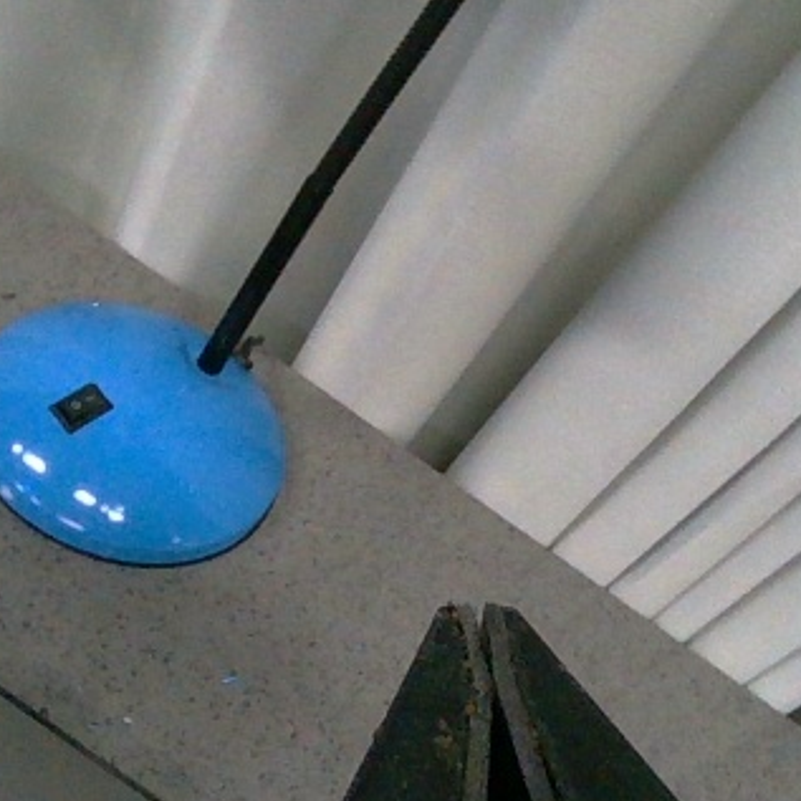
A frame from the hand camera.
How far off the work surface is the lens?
33.0cm

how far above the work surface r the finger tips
25.7cm

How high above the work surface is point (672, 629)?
0.0cm

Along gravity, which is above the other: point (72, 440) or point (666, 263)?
point (666, 263)

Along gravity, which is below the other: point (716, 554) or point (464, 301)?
point (716, 554)

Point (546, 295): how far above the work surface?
10.9cm

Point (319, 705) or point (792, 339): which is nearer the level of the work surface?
point (319, 705)

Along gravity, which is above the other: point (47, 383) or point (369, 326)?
point (369, 326)

